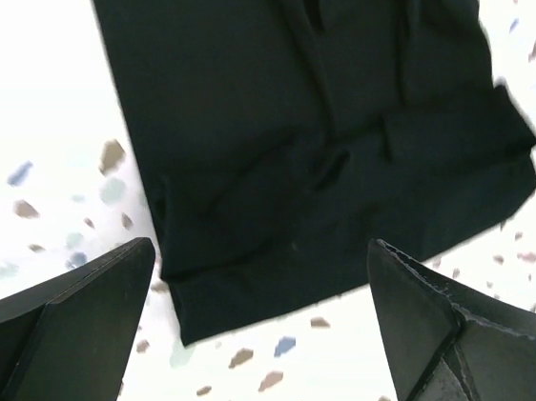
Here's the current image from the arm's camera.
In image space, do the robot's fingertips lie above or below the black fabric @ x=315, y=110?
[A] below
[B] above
A
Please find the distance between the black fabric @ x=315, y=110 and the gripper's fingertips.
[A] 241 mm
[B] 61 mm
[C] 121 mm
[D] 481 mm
C
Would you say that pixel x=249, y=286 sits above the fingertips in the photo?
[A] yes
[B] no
B
